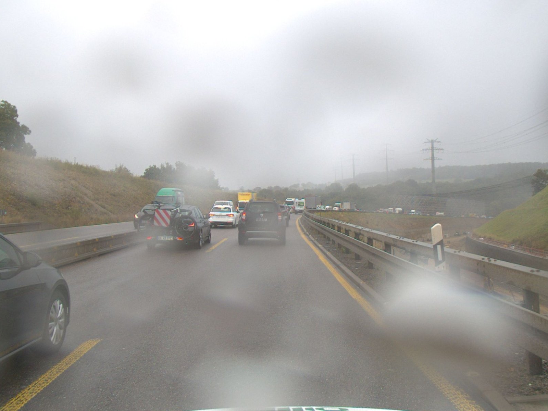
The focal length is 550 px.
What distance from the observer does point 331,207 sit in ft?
103

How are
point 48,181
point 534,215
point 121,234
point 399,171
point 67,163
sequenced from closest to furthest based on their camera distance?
point 534,215 < point 399,171 < point 121,234 < point 48,181 < point 67,163

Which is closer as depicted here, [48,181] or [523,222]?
[523,222]

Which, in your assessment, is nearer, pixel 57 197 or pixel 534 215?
pixel 534 215

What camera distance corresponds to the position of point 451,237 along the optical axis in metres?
6.67

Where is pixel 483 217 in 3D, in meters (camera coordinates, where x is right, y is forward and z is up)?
(2.49, 6.58, -0.14)

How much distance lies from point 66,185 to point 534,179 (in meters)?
59.9

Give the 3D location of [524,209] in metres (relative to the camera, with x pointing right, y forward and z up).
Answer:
(2.74, 6.05, -0.04)

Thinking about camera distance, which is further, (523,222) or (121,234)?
(121,234)

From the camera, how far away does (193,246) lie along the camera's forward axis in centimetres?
1740

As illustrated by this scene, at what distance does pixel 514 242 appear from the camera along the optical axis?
6.51 metres

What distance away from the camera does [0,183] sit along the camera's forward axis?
152 feet

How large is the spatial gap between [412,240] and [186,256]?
436 inches

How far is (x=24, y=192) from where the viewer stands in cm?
4675

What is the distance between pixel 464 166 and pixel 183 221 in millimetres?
11612

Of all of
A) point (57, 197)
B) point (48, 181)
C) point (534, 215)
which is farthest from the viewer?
point (48, 181)

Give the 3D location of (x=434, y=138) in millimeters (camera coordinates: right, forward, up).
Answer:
(1945, 6676, 770)

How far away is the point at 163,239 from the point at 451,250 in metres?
11.6

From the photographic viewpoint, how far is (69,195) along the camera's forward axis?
188 feet

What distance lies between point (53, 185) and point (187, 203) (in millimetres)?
44636

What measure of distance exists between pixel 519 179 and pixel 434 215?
1.04 metres

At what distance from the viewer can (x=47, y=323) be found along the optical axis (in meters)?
5.26

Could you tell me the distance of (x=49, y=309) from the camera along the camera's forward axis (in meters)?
5.39
